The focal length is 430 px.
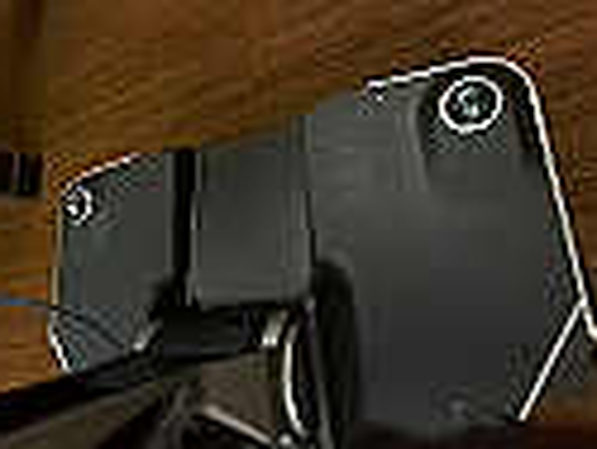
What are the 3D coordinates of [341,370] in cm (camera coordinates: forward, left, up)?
(42.5, -4.1, -14.2)

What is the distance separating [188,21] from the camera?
2.753 ft

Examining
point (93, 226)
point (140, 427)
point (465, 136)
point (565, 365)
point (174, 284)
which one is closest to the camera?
point (140, 427)

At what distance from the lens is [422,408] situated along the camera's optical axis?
1.319 ft

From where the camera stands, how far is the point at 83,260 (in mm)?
619

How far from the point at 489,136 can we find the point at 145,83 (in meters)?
0.618

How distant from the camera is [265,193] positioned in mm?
562

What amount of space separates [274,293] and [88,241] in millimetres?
311

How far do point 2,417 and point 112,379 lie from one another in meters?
0.110

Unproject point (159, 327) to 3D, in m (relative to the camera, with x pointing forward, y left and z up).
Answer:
(0.448, 0.148, -0.110)

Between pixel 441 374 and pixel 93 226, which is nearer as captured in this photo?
pixel 441 374

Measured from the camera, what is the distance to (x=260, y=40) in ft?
2.388

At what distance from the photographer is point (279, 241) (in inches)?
20.95

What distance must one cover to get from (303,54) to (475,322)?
0.466 meters

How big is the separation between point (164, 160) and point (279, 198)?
17.6 cm

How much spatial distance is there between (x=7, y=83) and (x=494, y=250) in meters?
1.129

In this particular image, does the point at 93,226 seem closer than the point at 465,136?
No

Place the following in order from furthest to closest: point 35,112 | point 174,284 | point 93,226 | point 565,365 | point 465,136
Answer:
point 35,112 → point 93,226 → point 174,284 → point 465,136 → point 565,365

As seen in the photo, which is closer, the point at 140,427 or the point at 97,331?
the point at 140,427

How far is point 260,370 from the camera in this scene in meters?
0.360

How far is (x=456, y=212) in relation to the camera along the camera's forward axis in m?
0.432

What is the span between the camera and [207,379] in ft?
1.022

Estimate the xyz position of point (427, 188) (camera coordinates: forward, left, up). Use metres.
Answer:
(0.445, -0.128, 0.036)
